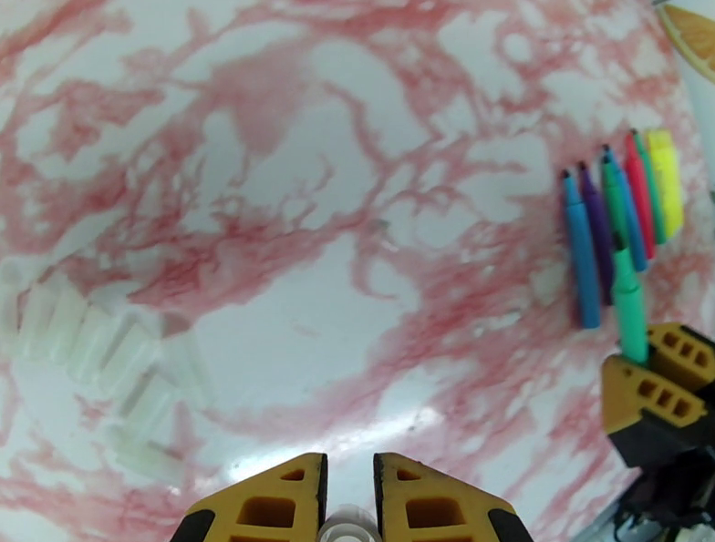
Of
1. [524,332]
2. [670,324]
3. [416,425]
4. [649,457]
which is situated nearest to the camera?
[649,457]

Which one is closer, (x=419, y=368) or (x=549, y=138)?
(x=419, y=368)

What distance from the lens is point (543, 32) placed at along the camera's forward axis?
9.52 inches

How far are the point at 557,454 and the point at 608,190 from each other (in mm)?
218

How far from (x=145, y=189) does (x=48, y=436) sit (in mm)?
142

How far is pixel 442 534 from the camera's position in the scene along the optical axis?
0.055m

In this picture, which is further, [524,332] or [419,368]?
[524,332]

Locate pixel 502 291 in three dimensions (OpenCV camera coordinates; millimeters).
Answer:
(88, 12, 226)

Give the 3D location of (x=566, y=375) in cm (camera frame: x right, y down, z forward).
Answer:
(15.9, 7.9, 25.3)

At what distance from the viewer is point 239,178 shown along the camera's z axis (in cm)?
17.1

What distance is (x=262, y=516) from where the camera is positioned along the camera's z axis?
7.0 cm

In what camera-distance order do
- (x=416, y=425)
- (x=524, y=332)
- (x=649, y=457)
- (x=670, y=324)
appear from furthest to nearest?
(x=524, y=332)
(x=416, y=425)
(x=670, y=324)
(x=649, y=457)

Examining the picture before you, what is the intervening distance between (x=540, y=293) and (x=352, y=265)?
0.134 meters

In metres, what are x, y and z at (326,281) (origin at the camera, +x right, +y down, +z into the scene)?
(-0.015, 0.005, 0.187)

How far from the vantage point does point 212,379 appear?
0.554 feet

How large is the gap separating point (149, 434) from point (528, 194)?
0.262 meters

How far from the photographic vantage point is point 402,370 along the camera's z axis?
203mm

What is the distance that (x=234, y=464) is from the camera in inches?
6.80

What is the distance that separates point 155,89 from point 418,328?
185 mm

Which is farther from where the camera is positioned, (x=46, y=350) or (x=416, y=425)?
(x=416, y=425)

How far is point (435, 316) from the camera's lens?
209 mm

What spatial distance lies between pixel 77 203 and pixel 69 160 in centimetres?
2.3

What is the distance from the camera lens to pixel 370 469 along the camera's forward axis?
0.199 m
